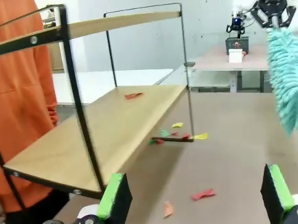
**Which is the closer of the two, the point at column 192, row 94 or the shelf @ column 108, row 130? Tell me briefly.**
The shelf @ column 108, row 130.

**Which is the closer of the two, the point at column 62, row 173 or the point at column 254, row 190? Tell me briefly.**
The point at column 62, row 173.

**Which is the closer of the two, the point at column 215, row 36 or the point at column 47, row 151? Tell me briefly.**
The point at column 47, row 151.

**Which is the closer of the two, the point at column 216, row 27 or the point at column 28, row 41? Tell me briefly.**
The point at column 28, row 41.

